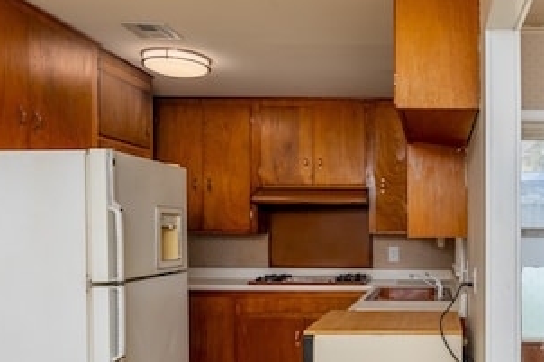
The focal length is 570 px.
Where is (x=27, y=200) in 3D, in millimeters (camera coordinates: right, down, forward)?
(-1033, 92, 2618)

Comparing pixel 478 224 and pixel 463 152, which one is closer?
pixel 478 224

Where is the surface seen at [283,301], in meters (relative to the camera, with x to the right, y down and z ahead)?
(0.11, 0.97, 4.54)

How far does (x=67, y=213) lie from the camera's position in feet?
8.52

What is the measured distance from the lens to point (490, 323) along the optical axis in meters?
1.71

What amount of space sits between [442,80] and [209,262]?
3.54 m

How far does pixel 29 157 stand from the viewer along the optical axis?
8.64 ft

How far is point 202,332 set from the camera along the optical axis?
466cm

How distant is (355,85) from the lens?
4.34 m

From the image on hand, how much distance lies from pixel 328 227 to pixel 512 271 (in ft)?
10.9

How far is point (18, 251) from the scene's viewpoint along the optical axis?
8.56ft

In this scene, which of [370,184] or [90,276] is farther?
[370,184]

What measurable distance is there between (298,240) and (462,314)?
250 centimetres

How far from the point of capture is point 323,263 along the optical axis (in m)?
4.99

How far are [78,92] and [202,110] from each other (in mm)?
1526

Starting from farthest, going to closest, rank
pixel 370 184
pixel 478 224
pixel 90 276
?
pixel 370 184 → pixel 90 276 → pixel 478 224

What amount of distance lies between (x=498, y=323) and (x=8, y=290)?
2048 millimetres

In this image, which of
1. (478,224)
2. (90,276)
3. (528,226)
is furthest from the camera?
(528,226)

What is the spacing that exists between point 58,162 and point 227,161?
92.0 inches

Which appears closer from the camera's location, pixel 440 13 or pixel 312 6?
pixel 440 13

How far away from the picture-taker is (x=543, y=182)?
308 centimetres

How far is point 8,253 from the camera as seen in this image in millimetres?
2614

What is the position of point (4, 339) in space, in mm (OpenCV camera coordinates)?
(-1136, 691, 2602)
